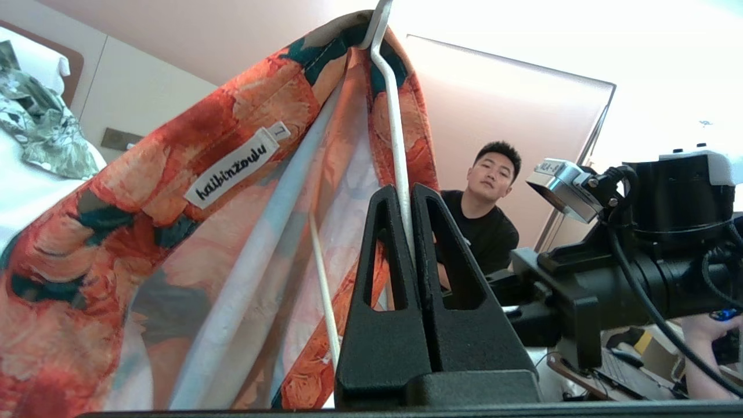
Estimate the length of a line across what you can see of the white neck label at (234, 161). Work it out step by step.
True span: about 1.3 cm
Edges: (228, 153), (246, 177)
Span in pixels = sqrt((246 - 228)^2 + (177 - 153)^2) = 30 px
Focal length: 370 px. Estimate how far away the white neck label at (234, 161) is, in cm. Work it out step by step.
Depth = focal length * true span / span in pixels = 370 * 1.3 / 30 = 16.0 cm
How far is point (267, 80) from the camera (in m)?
0.164
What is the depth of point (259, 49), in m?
2.017
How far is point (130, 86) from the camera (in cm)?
166.6
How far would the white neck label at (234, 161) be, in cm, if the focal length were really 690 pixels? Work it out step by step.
Depth = focal length * true span / span in pixels = 690 * 1.3 / 30 = 29.9 cm
